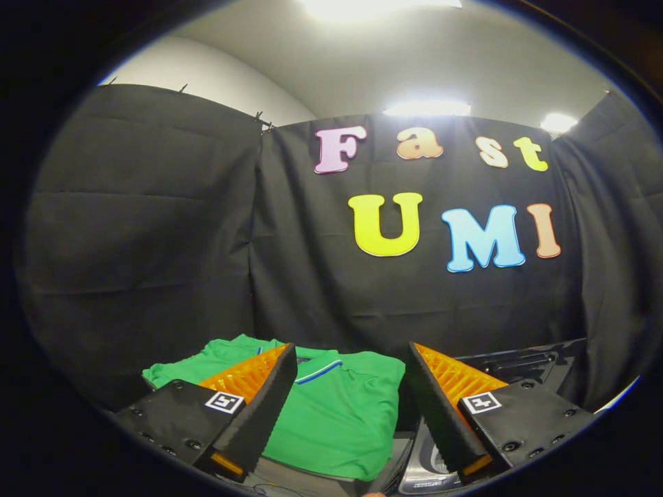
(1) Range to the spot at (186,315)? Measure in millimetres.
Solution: 679
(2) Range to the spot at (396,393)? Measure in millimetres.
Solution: 249
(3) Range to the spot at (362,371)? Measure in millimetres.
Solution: 316
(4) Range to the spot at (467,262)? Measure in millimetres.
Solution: 807
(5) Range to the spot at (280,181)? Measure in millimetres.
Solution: 1039
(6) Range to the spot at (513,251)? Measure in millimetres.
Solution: 733
